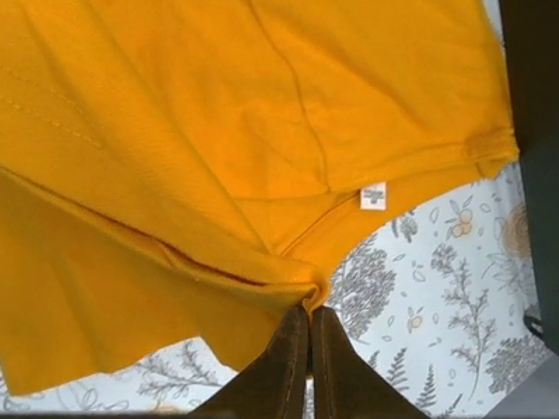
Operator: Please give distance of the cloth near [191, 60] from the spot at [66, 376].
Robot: approximately 14.5 cm
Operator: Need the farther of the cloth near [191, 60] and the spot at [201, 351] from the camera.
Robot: the spot at [201, 351]
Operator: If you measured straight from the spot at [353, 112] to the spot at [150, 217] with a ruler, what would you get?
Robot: approximately 11.6 cm
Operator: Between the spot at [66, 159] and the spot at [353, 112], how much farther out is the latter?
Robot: approximately 7.3 cm
